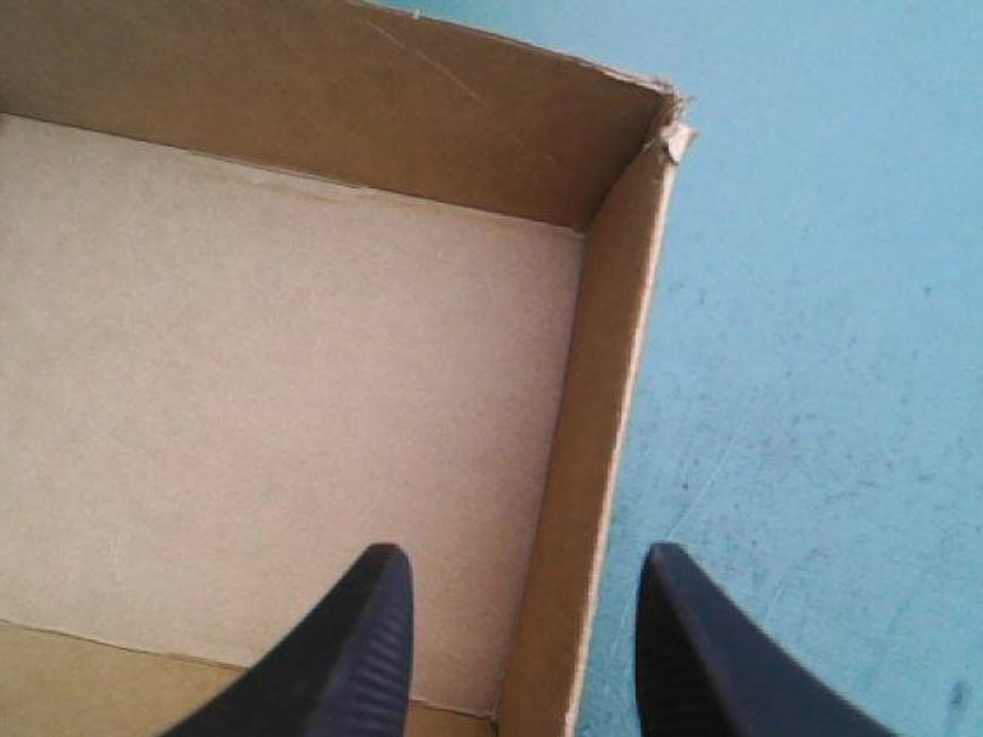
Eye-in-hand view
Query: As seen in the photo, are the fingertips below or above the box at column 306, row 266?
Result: The fingertips appear below the box at column 306, row 266 in the photo.
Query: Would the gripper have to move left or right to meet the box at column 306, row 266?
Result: The box at column 306, row 266 is positioned to the gripper's left.
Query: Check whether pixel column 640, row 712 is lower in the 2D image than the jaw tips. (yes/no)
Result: Yes.
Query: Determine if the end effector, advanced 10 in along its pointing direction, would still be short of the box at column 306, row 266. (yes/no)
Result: no
